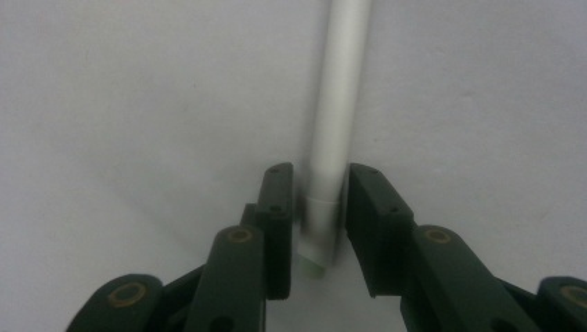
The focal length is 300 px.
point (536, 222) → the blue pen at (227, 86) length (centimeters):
Blue pen not found.
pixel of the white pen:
(335, 118)
